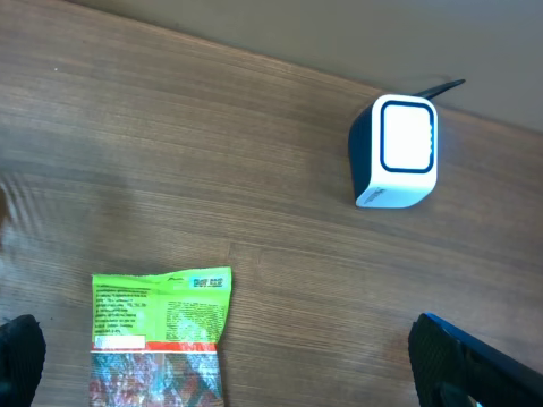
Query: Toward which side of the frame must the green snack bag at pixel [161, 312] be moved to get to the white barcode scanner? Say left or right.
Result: right
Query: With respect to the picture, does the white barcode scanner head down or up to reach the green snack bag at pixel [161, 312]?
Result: down
